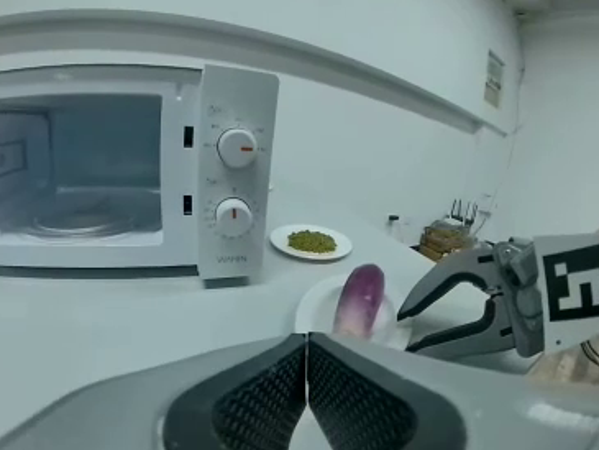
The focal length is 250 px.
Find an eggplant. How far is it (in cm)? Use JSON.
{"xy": [365, 288], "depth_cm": 25.8}
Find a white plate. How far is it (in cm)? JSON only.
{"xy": [279, 238], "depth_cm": 45.8}
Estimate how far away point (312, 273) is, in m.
0.369
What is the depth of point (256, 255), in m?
0.301
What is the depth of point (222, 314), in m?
0.256
